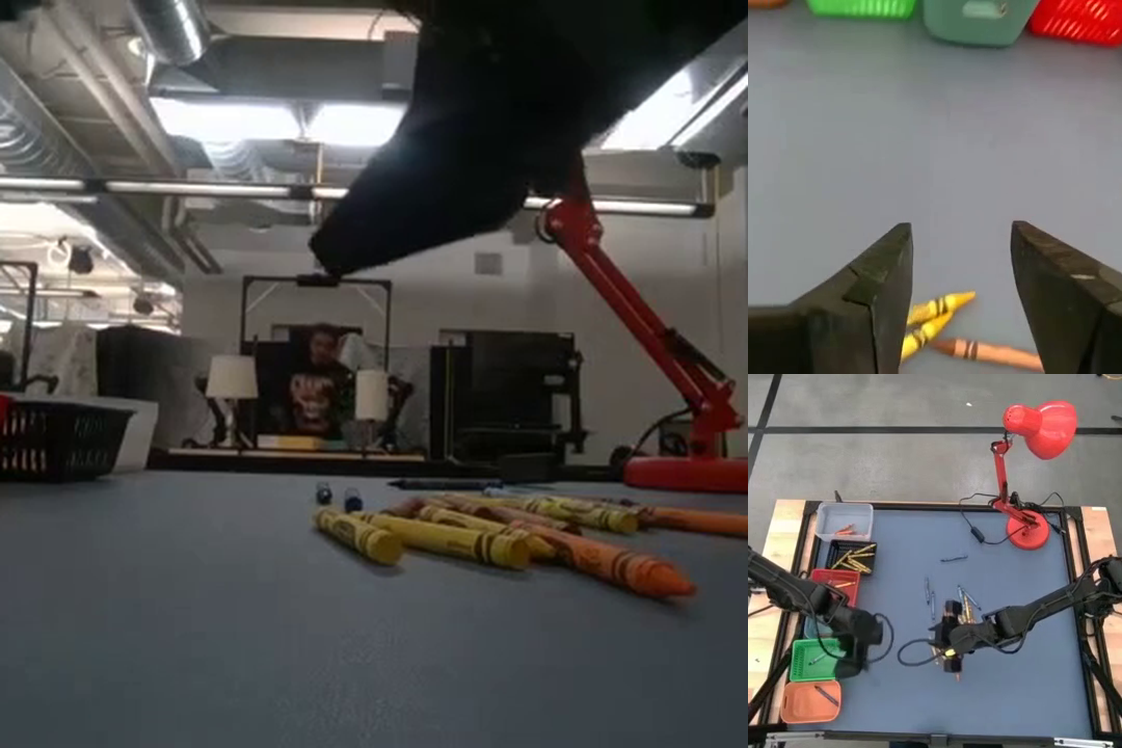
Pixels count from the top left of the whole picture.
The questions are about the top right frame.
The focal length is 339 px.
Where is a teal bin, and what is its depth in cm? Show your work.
Position in the image: (976, 19)
Edge pixels: (924, 23), (1026, 23)
Apparent size = 1026 - 924 = 102 px
True size ~ 8.6 cm
Distance from the camera = focal length * true size / apparent size = 339 * 8.6 / 102 = 28.6 cm
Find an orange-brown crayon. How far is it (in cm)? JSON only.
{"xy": [984, 352], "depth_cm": 17.8}
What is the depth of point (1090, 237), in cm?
22.5
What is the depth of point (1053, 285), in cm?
7.6
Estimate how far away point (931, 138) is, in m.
0.25
